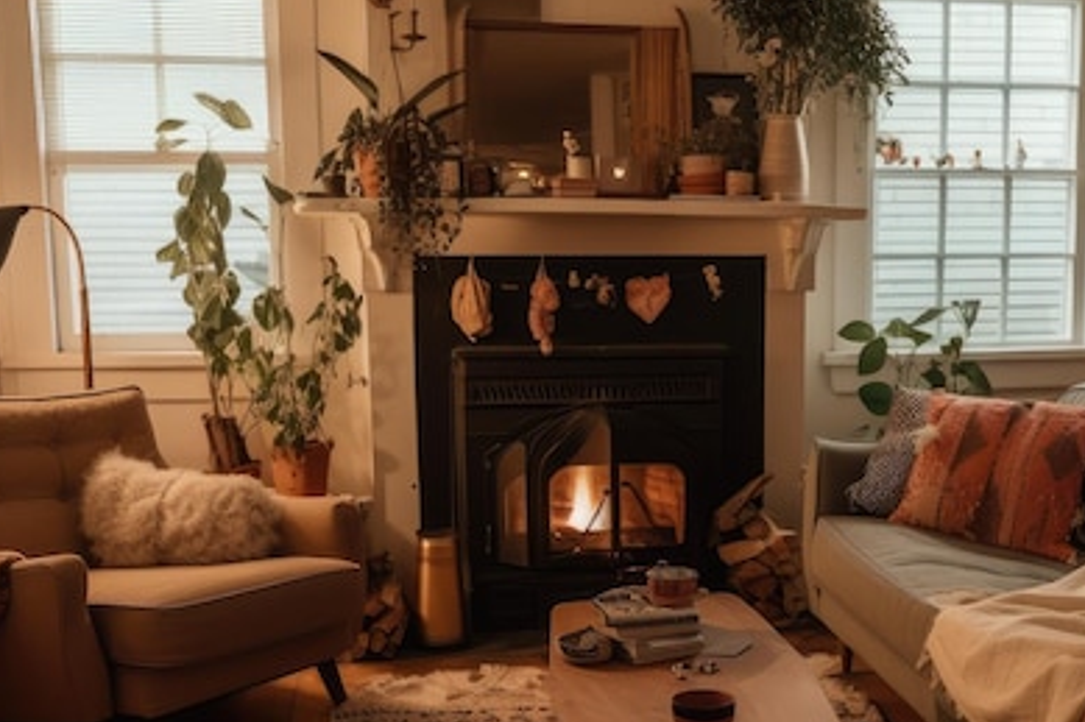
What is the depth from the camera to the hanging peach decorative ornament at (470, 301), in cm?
437.5
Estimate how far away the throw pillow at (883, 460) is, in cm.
394.9
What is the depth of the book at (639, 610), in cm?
291.4
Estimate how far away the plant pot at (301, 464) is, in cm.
438.3
